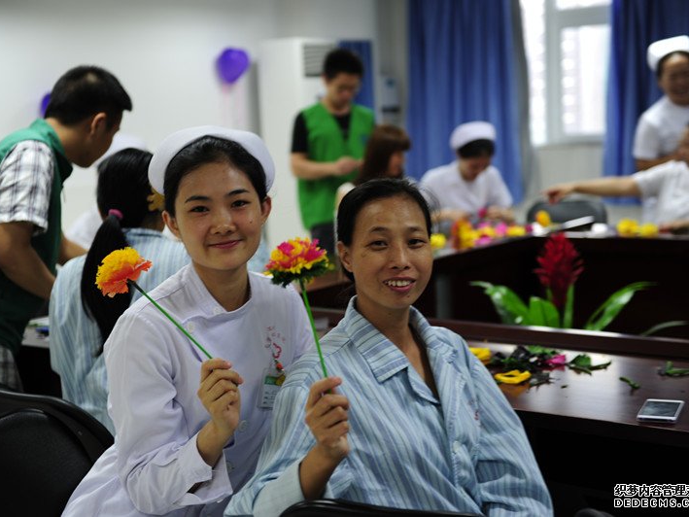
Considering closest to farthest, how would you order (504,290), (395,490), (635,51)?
(395,490) → (504,290) → (635,51)

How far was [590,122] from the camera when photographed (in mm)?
6849

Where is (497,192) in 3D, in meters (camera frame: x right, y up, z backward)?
(0.94, 0.40, -5.53)

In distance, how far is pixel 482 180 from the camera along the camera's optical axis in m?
5.46

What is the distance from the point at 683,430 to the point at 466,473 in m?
0.47

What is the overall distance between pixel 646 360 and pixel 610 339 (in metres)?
0.12

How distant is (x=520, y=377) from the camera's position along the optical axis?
6.79 ft

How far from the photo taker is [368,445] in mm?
1455

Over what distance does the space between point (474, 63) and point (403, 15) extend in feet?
3.03

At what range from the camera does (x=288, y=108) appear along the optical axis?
665 centimetres

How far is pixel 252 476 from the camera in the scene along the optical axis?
59.0 inches

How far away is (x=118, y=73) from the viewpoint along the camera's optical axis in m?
5.90

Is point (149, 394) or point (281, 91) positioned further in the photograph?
point (281, 91)

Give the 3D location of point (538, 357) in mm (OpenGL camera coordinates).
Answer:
(483, -245, -2232)

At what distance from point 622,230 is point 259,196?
2980mm

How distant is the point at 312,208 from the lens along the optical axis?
15.8 feet

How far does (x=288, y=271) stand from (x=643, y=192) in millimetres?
3845

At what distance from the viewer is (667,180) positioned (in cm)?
469

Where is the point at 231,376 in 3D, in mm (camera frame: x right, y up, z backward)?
(-173, -181, -1367)

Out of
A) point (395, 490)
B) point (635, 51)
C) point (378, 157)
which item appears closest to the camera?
point (395, 490)

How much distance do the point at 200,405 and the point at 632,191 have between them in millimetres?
3795

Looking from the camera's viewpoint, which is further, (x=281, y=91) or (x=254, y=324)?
(x=281, y=91)

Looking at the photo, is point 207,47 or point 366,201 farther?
point 207,47
